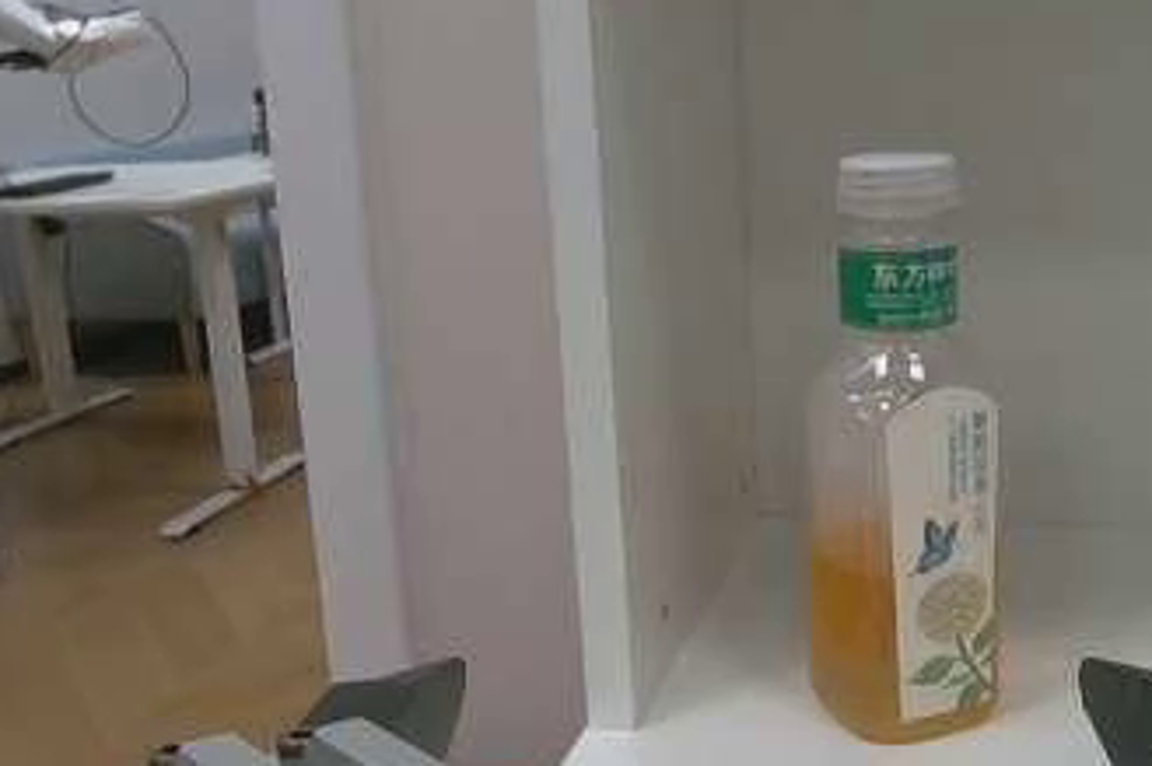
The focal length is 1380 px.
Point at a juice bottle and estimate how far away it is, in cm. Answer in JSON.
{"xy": [905, 452], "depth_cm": 45.7}
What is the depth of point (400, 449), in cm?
77.2
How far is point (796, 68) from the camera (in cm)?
66.7
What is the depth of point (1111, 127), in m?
0.641
